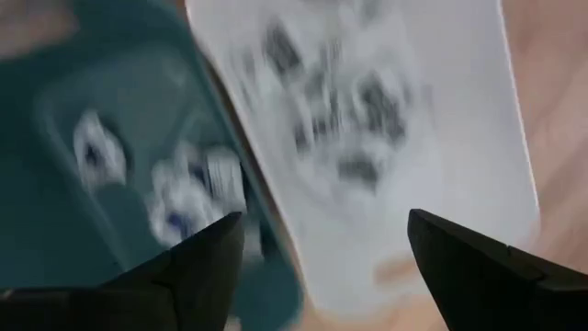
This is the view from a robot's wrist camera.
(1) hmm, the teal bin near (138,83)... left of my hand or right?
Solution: left
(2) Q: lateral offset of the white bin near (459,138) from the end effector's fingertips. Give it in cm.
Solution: right by 11.7 cm
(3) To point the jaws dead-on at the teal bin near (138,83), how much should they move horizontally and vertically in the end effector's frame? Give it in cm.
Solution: left by 11.8 cm, up by 4.1 cm
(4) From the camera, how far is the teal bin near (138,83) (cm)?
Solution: approximately 20.0 cm
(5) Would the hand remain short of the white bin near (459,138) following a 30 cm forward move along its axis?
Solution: no
